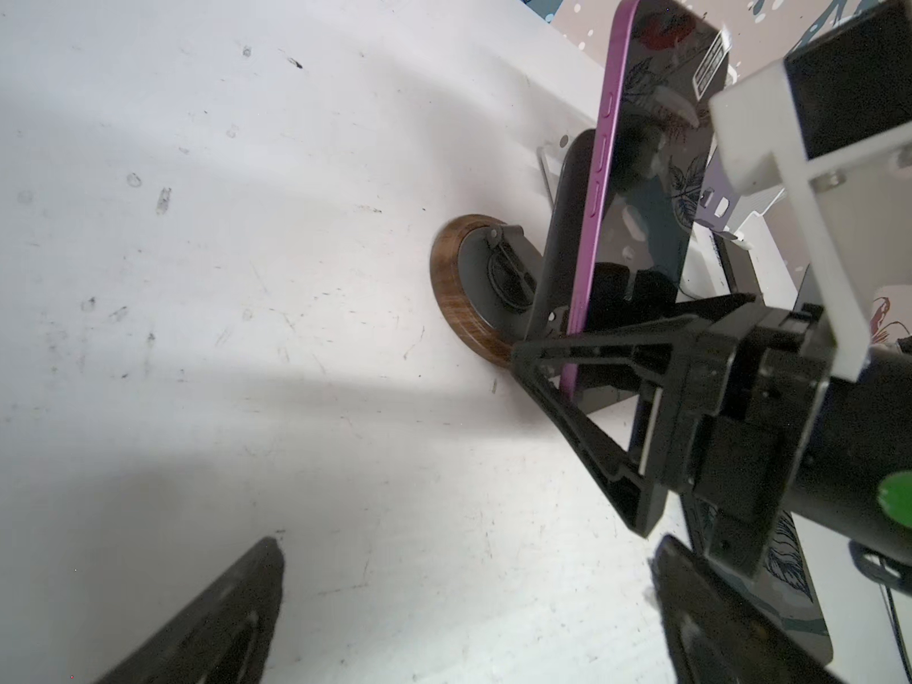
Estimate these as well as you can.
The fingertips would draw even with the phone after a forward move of 0.124 m.
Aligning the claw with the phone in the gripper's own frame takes 0.082 m to the right and 0.114 m up.
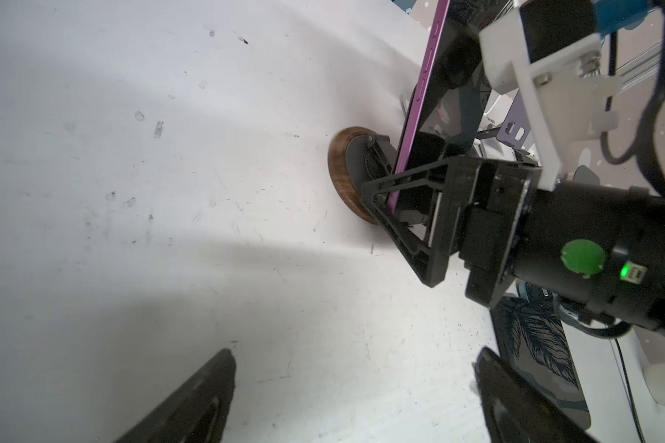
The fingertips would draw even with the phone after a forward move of 0.125 m.
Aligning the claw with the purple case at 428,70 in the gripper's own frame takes 0.047 m to the right and 0.094 m up.
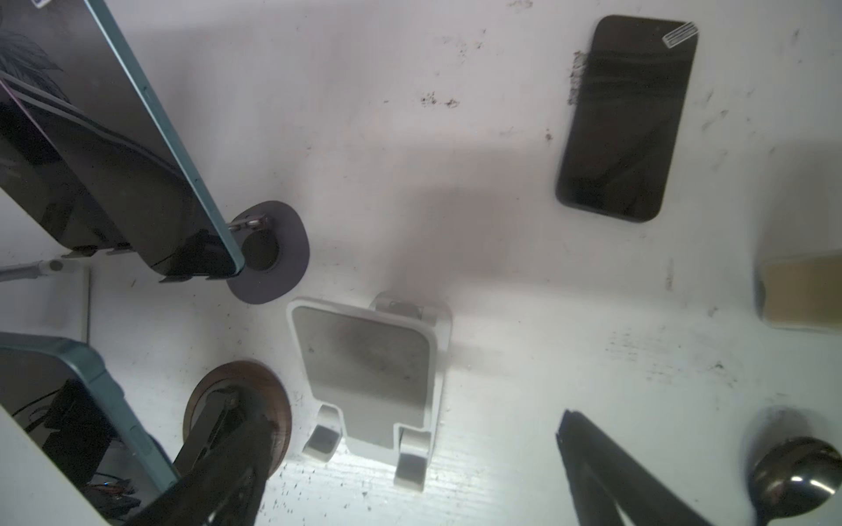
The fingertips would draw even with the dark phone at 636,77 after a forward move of 0.199 m.
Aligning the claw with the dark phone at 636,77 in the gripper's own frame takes 0.165 m to the right and 0.103 m up.
